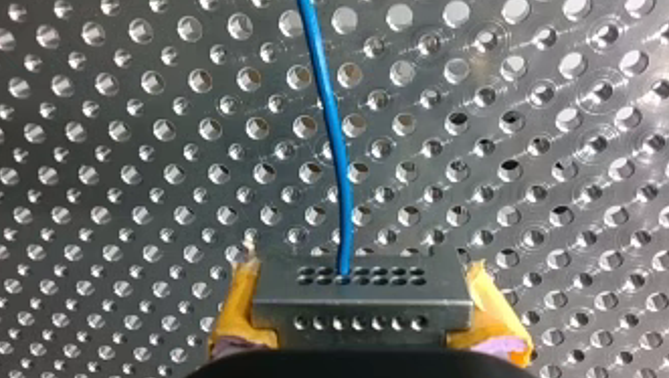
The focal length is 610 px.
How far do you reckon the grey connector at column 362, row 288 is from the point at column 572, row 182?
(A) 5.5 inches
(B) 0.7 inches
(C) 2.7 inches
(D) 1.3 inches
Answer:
A
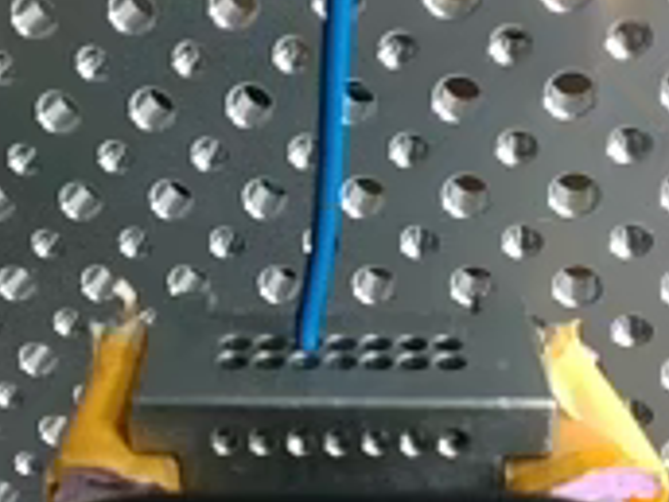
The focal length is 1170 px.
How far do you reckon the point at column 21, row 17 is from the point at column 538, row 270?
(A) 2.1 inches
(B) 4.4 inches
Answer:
B
